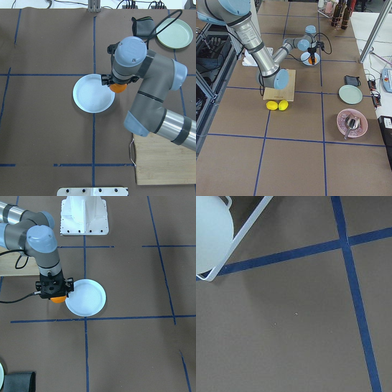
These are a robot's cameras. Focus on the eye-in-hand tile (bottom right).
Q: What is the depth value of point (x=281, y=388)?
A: 36.0 cm
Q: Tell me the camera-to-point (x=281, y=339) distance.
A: 36.4 cm
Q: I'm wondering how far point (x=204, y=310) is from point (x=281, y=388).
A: 11.9 cm
